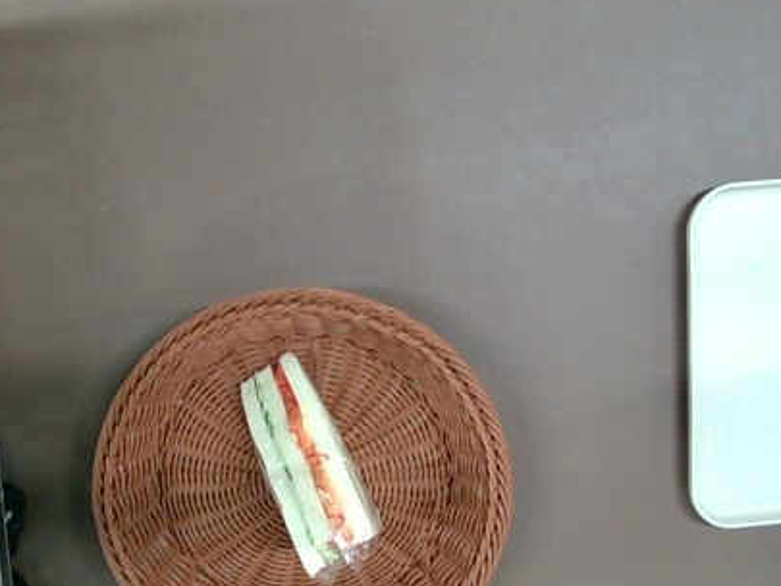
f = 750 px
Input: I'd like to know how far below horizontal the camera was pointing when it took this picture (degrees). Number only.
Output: 84
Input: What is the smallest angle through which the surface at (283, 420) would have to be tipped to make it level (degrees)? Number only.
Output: 46
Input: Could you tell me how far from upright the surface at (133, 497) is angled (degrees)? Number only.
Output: 33
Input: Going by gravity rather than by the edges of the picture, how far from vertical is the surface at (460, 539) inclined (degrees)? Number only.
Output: 31
